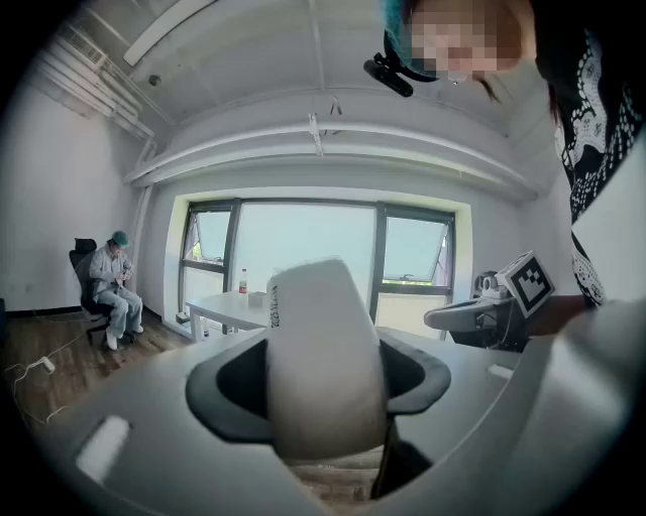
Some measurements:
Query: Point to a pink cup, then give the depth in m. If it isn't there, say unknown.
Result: unknown
